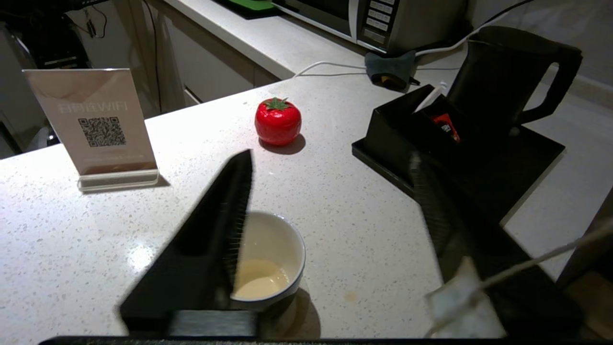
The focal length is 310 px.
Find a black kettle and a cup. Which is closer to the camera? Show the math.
Black kettle: at (511, 55), depth ≈ 47.1 cm
Cup: at (273, 252), depth ≈ 32.3 cm
Comparison: 32.3 < 47.1
Answer: cup
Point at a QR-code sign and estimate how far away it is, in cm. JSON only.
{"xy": [103, 132], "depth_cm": 39.3}
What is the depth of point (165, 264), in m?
0.080
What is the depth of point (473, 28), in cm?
92.5
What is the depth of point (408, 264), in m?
0.388
